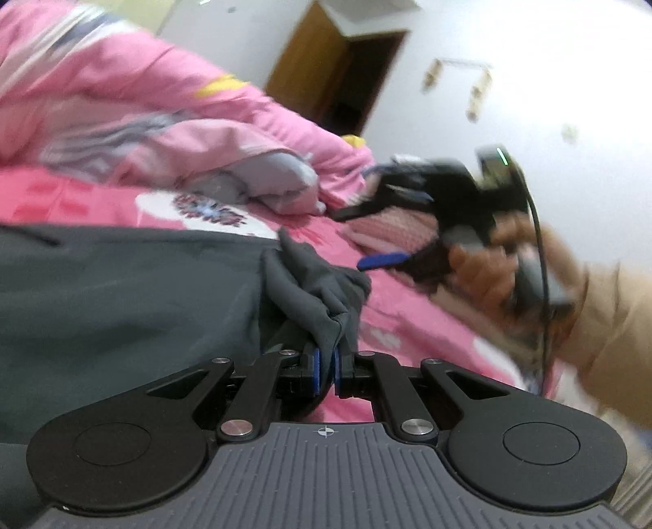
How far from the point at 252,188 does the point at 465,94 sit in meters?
1.632

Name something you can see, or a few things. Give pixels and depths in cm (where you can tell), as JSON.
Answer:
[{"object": "pink bedsheet", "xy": [408, 321], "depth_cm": 36.6}, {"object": "dark grey garment", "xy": [122, 293]}, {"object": "pink quilt", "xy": [122, 89], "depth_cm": 34.4}]

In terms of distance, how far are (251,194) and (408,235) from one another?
0.321 meters

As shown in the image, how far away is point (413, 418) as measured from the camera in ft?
0.206

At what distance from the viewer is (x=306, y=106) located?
250.7cm

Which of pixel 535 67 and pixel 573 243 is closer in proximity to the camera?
pixel 573 243

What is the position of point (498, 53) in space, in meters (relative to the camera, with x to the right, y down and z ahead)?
(1.072, -1.331, 1.320)

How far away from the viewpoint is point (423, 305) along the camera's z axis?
0.478m

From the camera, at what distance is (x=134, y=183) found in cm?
41.9

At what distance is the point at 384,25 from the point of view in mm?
2114

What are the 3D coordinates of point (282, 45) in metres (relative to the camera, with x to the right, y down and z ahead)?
(-0.396, -1.976, 2.171)

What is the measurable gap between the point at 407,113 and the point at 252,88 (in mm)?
1581

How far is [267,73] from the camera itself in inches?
87.38

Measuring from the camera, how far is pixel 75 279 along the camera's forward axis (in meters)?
0.142

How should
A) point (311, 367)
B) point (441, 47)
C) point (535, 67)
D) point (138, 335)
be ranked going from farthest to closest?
point (441, 47)
point (535, 67)
point (138, 335)
point (311, 367)

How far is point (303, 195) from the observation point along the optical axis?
59.0 centimetres

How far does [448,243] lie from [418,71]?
215.4 cm

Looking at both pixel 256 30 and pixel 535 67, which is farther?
pixel 256 30
